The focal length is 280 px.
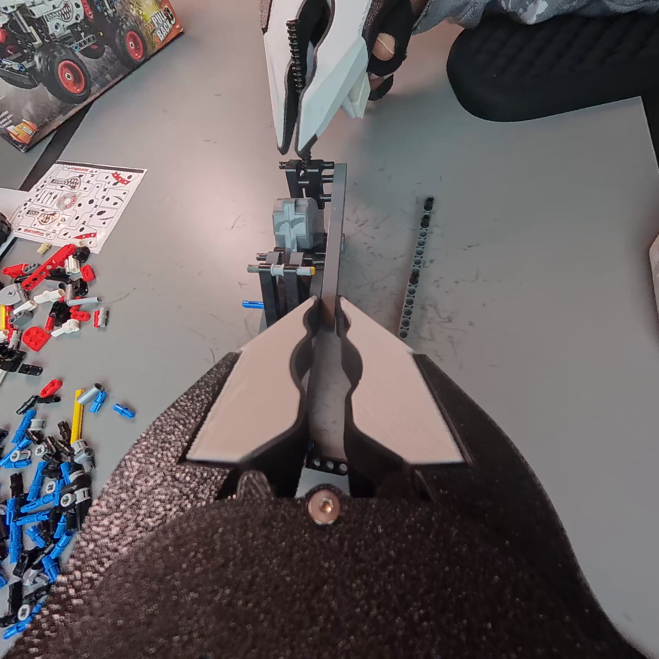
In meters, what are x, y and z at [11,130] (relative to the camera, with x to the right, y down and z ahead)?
(-0.370, -0.231, 0.322)

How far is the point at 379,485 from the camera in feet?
0.241

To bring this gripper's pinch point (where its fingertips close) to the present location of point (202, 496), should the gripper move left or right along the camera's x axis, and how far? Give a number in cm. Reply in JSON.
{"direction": "left", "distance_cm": 2.6}

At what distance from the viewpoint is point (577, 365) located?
0.544 ft

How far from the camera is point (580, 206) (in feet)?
0.655

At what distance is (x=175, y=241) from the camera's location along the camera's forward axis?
10.01 inches

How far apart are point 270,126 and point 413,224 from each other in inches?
7.60

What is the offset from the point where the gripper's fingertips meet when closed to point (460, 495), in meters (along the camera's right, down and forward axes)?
(0.027, 0.049, -0.095)

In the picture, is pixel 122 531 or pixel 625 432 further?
pixel 625 432

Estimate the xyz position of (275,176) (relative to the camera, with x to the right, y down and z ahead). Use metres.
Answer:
(-0.051, -0.144, 0.261)

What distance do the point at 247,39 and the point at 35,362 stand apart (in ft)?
1.428

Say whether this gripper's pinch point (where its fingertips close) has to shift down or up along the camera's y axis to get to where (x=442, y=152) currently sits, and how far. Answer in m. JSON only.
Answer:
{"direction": "up", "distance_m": 0.137}

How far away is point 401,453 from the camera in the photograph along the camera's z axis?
6.5cm

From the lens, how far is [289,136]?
0.176m

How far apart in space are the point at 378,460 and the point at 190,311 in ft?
0.676

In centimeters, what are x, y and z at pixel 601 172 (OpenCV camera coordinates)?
(20.2, -11.7, 20.6)

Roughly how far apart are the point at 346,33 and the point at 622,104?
238mm

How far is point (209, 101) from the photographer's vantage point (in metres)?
0.318

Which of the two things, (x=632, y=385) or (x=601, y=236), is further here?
(x=601, y=236)

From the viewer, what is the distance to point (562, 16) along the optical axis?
0.767 feet

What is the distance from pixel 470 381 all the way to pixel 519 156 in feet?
0.626

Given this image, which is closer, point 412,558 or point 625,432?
point 412,558

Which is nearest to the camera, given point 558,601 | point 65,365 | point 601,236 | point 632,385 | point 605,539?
point 558,601

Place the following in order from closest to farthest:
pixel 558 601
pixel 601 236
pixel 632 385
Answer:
pixel 558 601, pixel 632 385, pixel 601 236

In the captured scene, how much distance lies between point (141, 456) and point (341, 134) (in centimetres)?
30.1

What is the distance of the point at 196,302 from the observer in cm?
22.7

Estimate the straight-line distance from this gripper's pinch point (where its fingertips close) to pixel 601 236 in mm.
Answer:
196
